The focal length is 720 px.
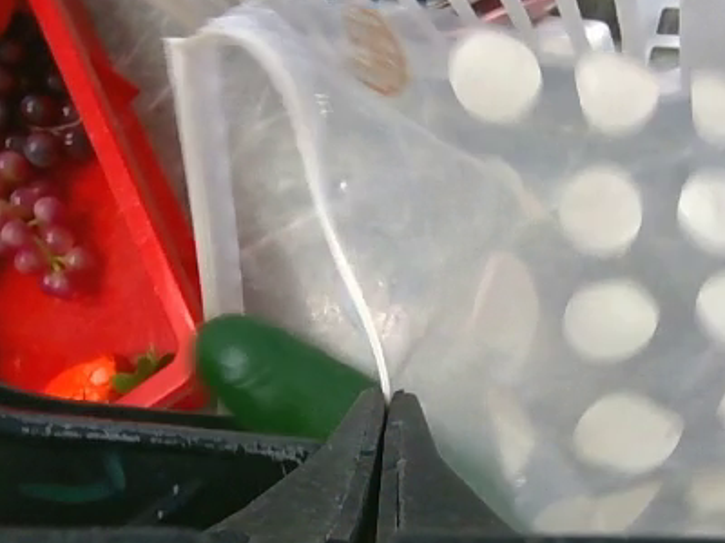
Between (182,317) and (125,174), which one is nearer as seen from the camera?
(182,317)

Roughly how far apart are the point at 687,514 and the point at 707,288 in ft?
0.30

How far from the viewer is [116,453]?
0.13 m

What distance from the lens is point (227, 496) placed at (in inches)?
5.30

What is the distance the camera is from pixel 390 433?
0.12m

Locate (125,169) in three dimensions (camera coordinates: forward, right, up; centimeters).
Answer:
(37.2, -11.9, 5.1)

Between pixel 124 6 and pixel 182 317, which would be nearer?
pixel 182 317

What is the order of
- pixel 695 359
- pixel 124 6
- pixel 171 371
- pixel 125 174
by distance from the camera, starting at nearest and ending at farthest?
1. pixel 695 359
2. pixel 171 371
3. pixel 125 174
4. pixel 124 6

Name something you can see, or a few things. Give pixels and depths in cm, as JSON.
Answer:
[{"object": "zip-top bag", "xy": [671, 256], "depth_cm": 29.0}]

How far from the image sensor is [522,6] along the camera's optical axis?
28.3cm

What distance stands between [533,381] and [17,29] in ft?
1.29

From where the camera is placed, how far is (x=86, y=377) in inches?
15.78

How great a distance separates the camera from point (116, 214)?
1.525 ft

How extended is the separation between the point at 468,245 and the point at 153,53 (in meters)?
0.29

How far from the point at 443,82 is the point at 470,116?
0.74 inches

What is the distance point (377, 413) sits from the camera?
13.0cm

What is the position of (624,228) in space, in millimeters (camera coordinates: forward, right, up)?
(295, 111, 18)

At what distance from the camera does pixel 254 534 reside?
0.251ft
